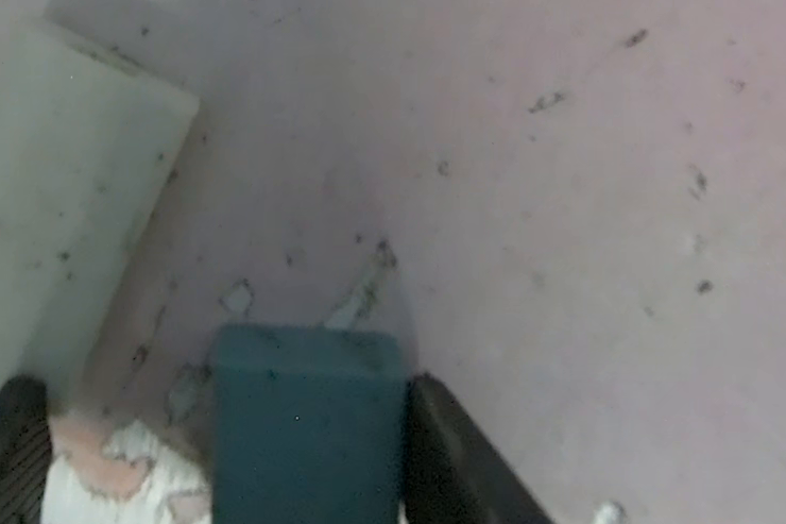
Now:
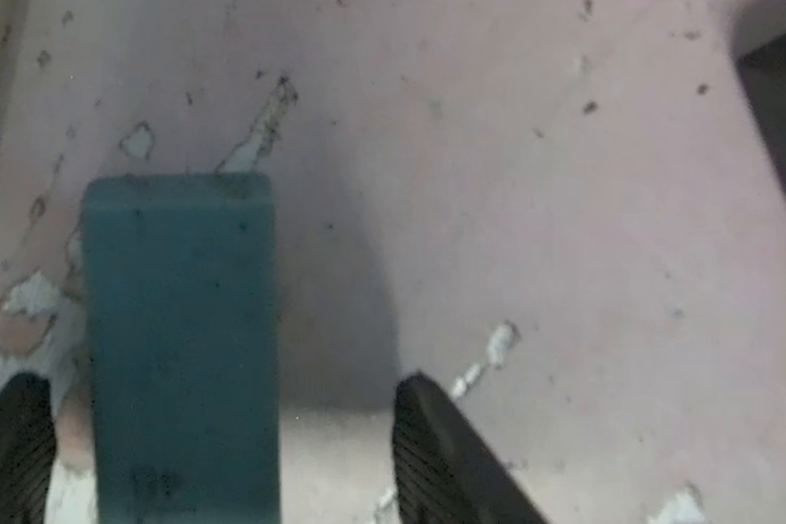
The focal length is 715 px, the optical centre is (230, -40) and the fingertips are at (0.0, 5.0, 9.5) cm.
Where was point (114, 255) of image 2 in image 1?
[243, 415]
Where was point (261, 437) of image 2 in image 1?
out of view
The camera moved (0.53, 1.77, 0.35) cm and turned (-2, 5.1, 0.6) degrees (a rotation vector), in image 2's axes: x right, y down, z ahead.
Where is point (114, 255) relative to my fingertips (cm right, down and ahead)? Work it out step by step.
In image 1: (243, 415)
Lens distortion: small
Without the rotation = (243, 415) rotated by (2, -5.1, -0.6) degrees = (184, 382)
Parallax in y = 382 − 255 = 127 px
Pixels from centre = 382 − (-40) = 422 px
Depth = (focal length × move down − pixels from centre × move ahead) / parallax = (715 × 1.77 − 422 × 0.35) / 127 = (1265.55 − 147.7) / 127 = 1117.85 / 127 = 8.8 cm
Right of the camera ≈ -1.4 cm
Down from the camera ≈ 3.4 cm
Offset = (right, down, depth) − fingertips = (-1.4, 3.4, 8.8) − (0.0, 5.0, 9.5) = (-1.4, -1.6, -0.7) cm
Between the fingers? no
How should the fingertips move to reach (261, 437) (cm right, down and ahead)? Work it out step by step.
In image 1: out of view, so can't triangulate
Depth by eye ≈ 9.3 cm
Right of the camera ≈ 0.4 cm
Down from the camera ≈ 5.8 cm
Offset = (right, down, depth) − fingertips = (0.4, 5.8, 9.3) − (0.0, 5.0, 9.5) = (0.4, 0.8, -0.2) cm
Between the fingers? yes
